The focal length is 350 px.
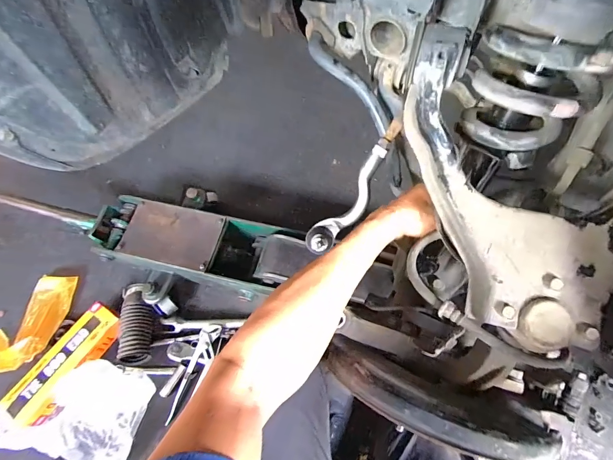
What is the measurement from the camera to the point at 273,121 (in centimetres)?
114.6

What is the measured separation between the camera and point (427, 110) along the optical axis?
0.321 m

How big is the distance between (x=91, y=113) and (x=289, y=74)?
0.804m

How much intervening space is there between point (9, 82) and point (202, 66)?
0.252m

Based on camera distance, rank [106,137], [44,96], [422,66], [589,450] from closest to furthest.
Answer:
[422,66] < [44,96] < [106,137] < [589,450]

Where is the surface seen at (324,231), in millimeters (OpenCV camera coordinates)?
(31, 2, 570)

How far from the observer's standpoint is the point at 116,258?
34.71 inches

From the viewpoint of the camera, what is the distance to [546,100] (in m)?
0.300

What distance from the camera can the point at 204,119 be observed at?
1.144 m

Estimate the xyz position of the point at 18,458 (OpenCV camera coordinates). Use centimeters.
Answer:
(-61.5, 48.9, 76.7)

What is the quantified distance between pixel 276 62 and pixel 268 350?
0.979 m

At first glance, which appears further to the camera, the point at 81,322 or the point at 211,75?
the point at 81,322

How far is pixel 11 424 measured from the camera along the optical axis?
2.467ft

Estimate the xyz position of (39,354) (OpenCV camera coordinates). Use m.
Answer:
(-0.608, 0.285, 0.818)

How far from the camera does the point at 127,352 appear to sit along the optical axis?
810 mm

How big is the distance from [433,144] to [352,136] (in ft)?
2.582

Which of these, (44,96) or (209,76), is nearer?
(44,96)

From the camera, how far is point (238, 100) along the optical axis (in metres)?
1.128

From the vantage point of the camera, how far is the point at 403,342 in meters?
0.406

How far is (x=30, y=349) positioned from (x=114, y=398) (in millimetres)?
223

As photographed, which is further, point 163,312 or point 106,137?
point 163,312

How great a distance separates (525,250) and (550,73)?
170 millimetres

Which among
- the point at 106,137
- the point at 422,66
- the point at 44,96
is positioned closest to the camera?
the point at 422,66
